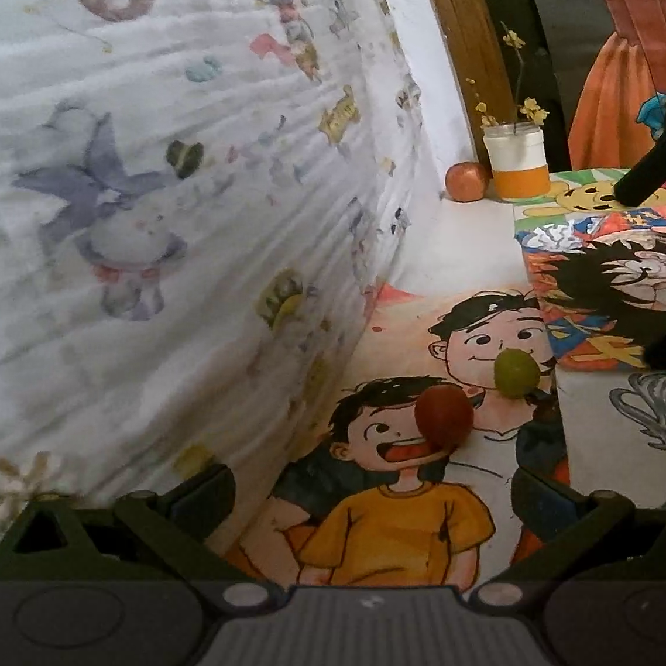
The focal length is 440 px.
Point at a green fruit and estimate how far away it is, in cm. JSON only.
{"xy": [517, 372], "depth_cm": 21.7}
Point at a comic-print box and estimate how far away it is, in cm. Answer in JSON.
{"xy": [632, 239], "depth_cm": 35.2}
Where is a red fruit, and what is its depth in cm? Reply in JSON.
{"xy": [445, 418], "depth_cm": 20.1}
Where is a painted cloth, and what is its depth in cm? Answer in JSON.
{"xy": [398, 520], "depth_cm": 17.5}
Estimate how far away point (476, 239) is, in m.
0.447
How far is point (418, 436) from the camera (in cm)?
21.8
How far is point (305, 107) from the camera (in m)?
0.201
